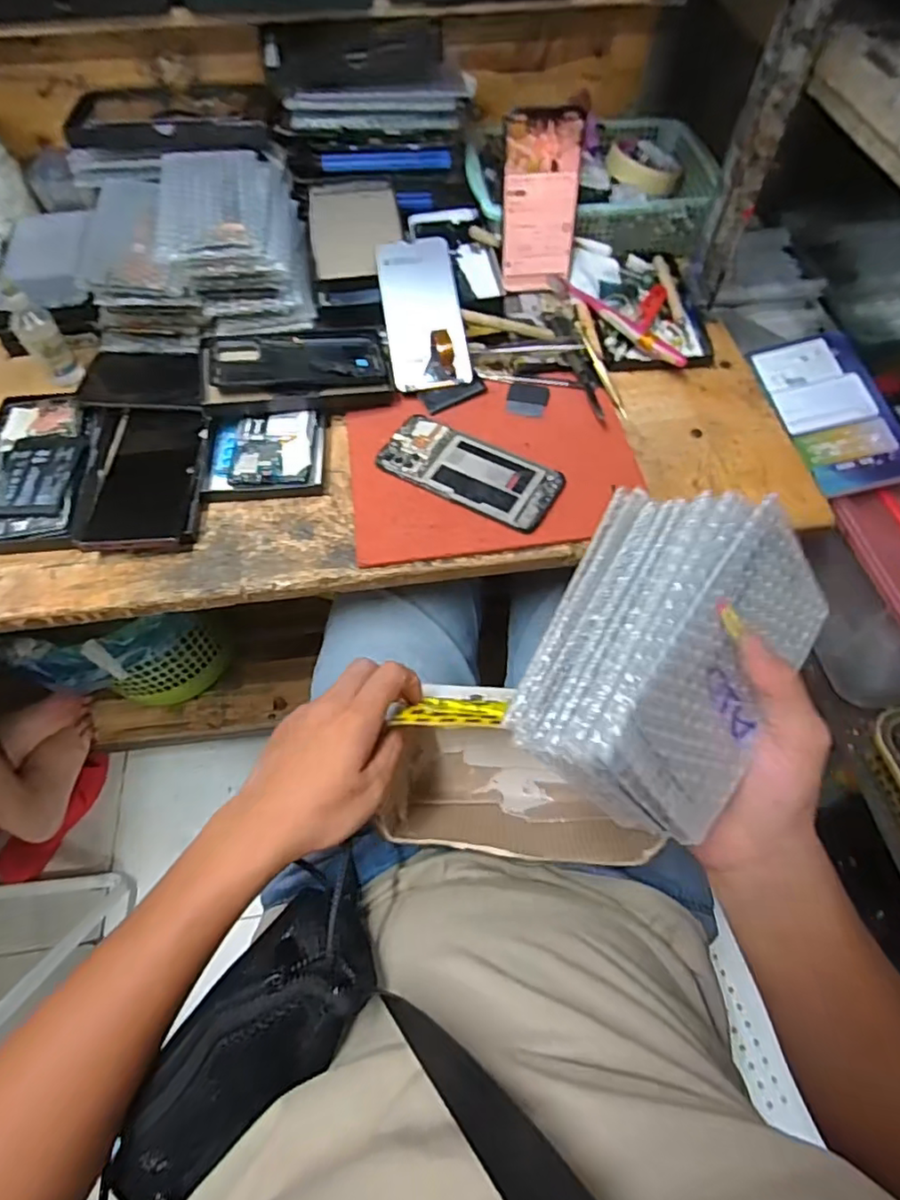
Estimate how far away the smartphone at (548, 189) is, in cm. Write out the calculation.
Edge pixels: (545, 108), (536, 292)
Real span across the view ≈ 18.8 cm
Apparent span = √((545 − 536)² + (292 − 108)²) = 184 px
Focal length ≈ 590 px
Depth = focal length × real span / apparent span = 590 × 18.8 / 184 = 60.3 cm
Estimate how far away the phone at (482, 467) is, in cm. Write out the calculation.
Edge pixels: (389, 439), (551, 508)
Real span across the view ≈ 15.8 cm
Apparent span = √((551 − 389)² + (508 − 439)²) = 176 px
Depth = focal length × real span / apparent span = 590 × 15.8 / 176 = 53.0 cm
